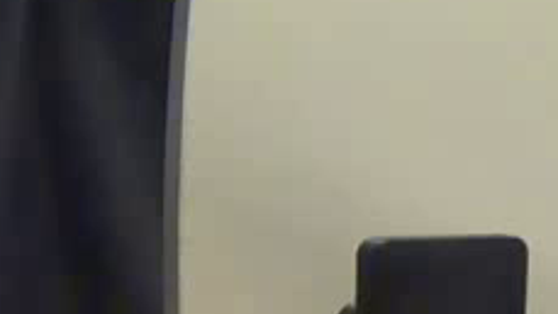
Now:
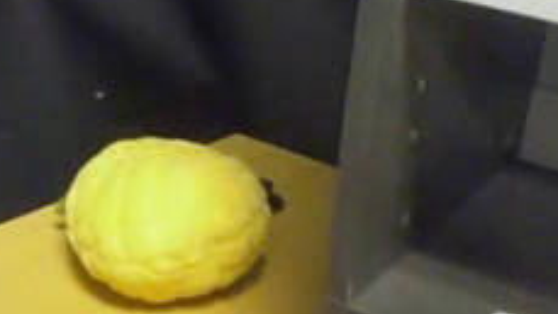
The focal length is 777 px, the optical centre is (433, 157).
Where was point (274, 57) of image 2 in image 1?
out of view
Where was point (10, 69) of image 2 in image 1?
out of view
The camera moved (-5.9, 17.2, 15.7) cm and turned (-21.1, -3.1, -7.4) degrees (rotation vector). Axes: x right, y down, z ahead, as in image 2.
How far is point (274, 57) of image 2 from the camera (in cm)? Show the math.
Same point in image 1: out of view, so can't triangulate
Depth ≈ 77.3 cm
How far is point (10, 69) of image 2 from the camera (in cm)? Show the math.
Same point in image 1: out of view, so can't triangulate
Depth ≈ 83.2 cm
